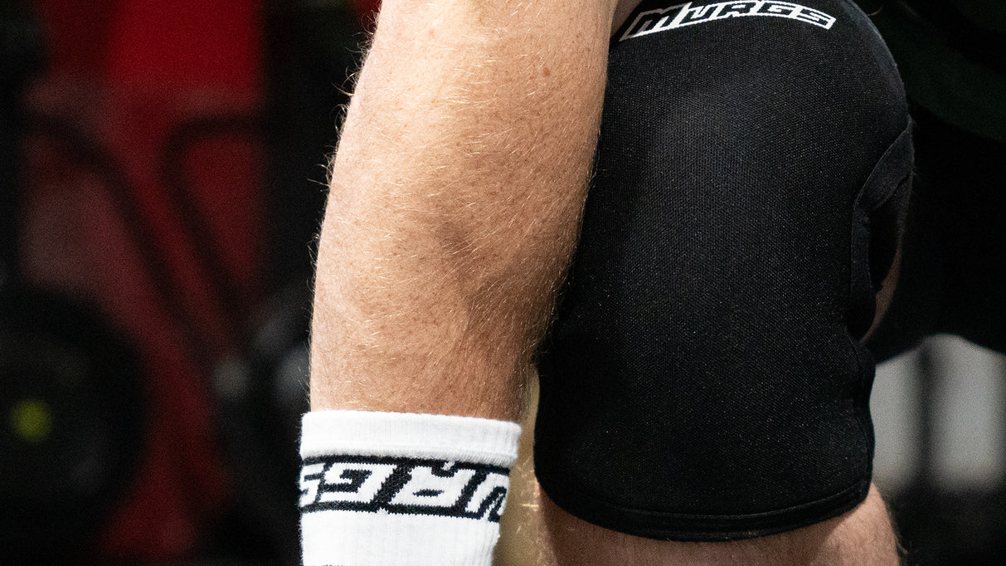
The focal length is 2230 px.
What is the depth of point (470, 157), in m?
0.844
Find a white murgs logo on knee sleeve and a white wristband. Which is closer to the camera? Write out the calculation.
White murgs logo on knee sleeve: at (721, 13), depth ≈ 94.0 cm
White wristband: at (397, 548), depth ≈ 84.3 cm
Comparison: 84.3 < 94.0
Closer: white wristband
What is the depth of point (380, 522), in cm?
84.3
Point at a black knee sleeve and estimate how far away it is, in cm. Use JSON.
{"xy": [726, 262], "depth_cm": 89.9}
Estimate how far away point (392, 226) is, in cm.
84.7
